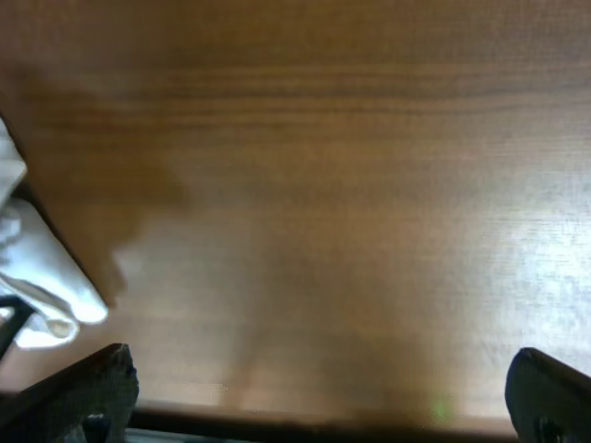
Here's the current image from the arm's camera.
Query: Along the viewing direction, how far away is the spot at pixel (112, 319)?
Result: 391 millimetres.
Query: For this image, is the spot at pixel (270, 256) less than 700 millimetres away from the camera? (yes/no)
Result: Yes.
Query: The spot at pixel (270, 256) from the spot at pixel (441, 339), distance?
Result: 153 millimetres.
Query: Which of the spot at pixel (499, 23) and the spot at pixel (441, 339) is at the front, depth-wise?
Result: The spot at pixel (499, 23).
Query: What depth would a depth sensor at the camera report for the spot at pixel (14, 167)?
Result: 312 millimetres.
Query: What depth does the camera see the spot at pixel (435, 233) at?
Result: 272 millimetres.
